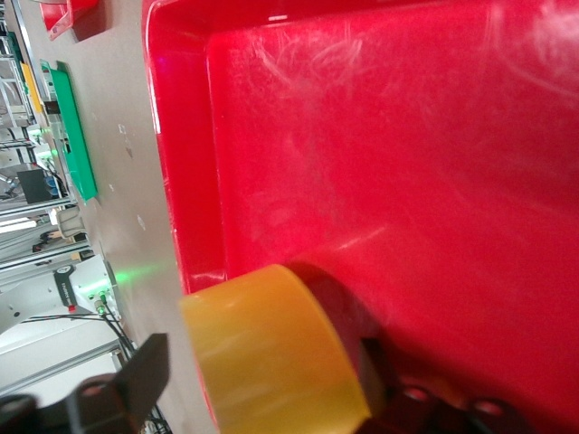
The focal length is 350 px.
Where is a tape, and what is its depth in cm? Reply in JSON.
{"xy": [272, 353], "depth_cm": 11.9}
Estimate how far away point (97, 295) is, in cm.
109.4
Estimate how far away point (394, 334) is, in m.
0.13
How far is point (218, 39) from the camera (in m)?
0.18
